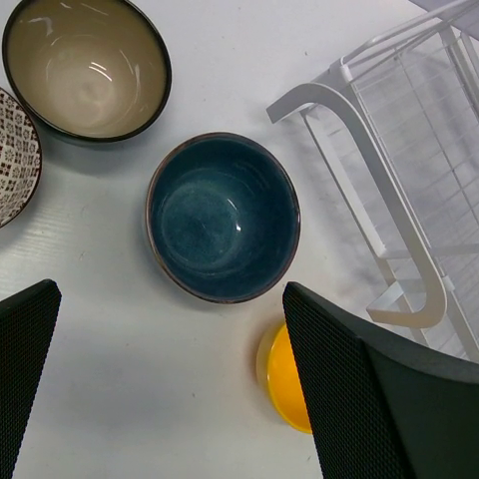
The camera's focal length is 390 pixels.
(1) To bring the cream-inside bowl at pixel (88, 65) to the yellow bowl at pixel (271, 379), should the robot move it toward the left or the right side of the image?
Solution: right
(2) State whether the blue bowl at pixel (223, 207) lies to the right or left of the cream-inside bowl at pixel (88, 65) as seen in the image.
Solution: right
(3) Using the blue bowl at pixel (223, 207) as the anchor, which vertical direction in the image is the yellow bowl at pixel (271, 379)? Answer up or down.
Solution: down
(4) Tell me whether the cream-inside bowl at pixel (88, 65) needs to go down or up in the image to reach the yellow bowl at pixel (271, 379).
Solution: down
